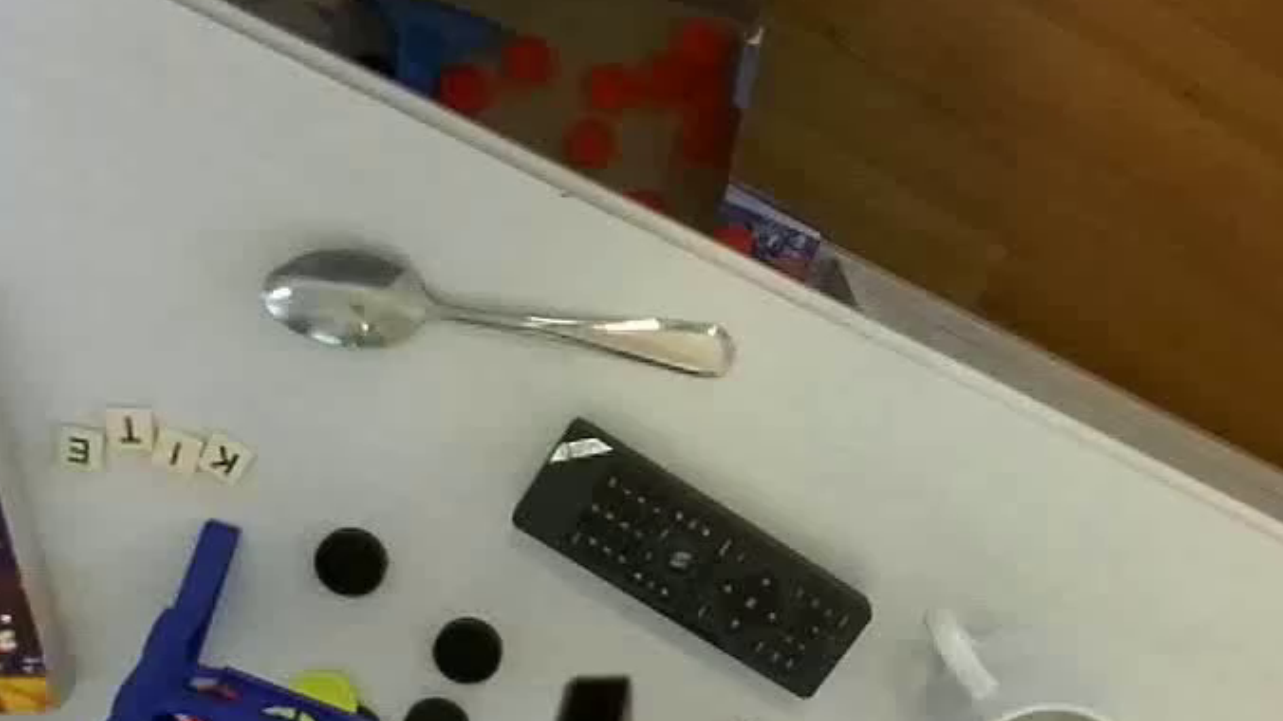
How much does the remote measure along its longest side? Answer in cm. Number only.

16.0

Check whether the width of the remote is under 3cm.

nope

